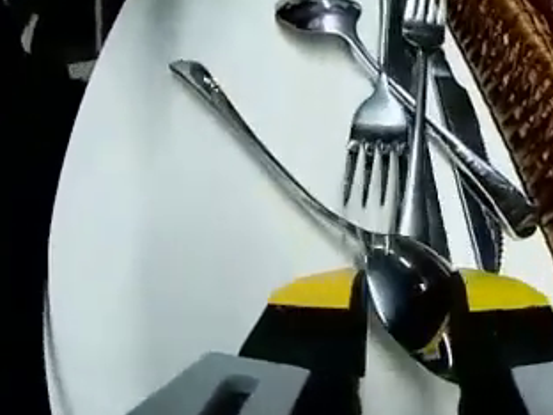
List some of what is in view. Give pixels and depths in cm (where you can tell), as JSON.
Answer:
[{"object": "knife", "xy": [486, 229], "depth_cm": 13.9}, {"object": "chair", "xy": [43, 9]}, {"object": "spoon", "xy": [318, 9], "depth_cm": 19.3}]

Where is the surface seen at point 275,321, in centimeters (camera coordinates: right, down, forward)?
(-0.2, 2.8, 8.9)

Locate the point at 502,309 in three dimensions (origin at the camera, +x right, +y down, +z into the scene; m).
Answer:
(0.052, 0.028, 0.078)

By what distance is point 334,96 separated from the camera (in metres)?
0.176

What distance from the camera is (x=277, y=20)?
0.672ft

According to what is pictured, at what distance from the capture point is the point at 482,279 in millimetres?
97

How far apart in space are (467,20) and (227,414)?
22.0cm

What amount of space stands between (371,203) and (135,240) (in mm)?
99

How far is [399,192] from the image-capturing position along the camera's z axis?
14.9 cm

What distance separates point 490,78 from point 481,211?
0.257ft

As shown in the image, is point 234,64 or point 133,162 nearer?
point 133,162

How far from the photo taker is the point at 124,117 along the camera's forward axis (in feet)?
0.579

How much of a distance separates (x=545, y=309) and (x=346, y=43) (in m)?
0.163

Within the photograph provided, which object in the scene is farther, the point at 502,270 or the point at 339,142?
the point at 339,142

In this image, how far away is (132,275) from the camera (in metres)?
0.142

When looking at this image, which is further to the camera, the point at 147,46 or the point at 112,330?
the point at 147,46

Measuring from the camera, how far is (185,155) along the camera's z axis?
0.165 m

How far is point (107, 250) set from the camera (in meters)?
0.147
